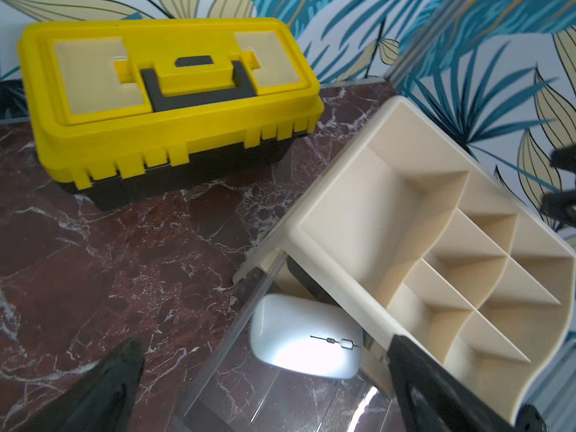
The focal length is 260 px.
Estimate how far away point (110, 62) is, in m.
0.29
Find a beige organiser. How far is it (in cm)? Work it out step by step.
Position in the image: (427, 250)
Endpoints: (377, 343), (482, 169)
Span in the image = √((482 − 377)² + (343 − 169)²) = 203 px
True span ≈ 16.8 cm
Depth = focal length × true span / span in the image = 260 × 16.8 / 203 = 21.5 cm
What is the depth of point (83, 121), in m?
0.25
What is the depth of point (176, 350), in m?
0.35
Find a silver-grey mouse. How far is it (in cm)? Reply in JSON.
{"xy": [305, 337], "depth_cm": 22.6}
